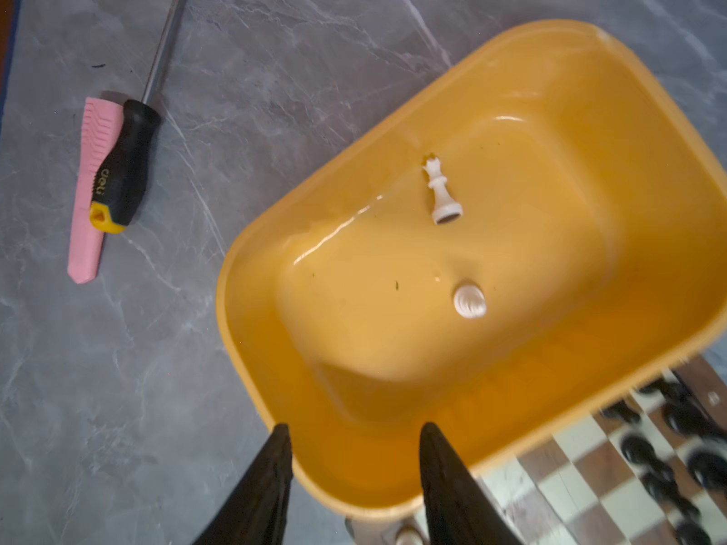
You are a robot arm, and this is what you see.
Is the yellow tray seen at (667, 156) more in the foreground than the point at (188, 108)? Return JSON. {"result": true}
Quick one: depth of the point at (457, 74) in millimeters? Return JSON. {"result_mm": 152}
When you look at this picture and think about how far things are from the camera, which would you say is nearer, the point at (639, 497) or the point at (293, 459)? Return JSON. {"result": "point at (293, 459)"}
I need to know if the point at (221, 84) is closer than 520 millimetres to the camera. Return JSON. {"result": true}
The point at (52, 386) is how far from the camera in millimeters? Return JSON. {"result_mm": 263}
